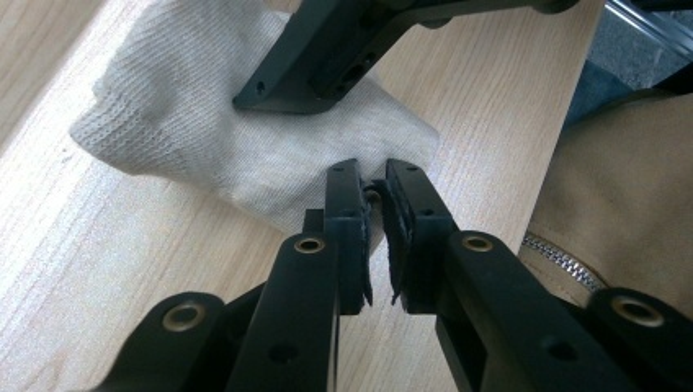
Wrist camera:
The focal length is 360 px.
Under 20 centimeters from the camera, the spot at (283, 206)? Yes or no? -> yes
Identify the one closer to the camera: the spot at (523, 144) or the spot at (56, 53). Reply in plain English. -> Looking at the spot at (523, 144) and the spot at (56, 53), the camera sits closer to the spot at (56, 53).
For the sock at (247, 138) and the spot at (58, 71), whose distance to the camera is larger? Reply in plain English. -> Depth comparison of the sock at (247, 138) and the spot at (58, 71): the farther is the spot at (58, 71).
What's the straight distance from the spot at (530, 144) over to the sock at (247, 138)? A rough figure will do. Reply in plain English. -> The direct distance between the spot at (530, 144) and the sock at (247, 138) works out to 11 centimeters.
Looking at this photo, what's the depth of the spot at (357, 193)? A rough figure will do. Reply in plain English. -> The range from the camera to the spot at (357, 193) is 7 centimeters.
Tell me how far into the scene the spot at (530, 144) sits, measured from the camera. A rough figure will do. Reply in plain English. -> The spot at (530, 144) is at a depth of 14 centimeters.
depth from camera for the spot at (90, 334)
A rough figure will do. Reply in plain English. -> In this image, the depth of the spot at (90, 334) is roughly 10 centimeters.
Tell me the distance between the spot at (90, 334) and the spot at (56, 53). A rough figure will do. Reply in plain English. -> Measured point to point, the spot at (90, 334) and the spot at (56, 53) are 9 centimeters apart.
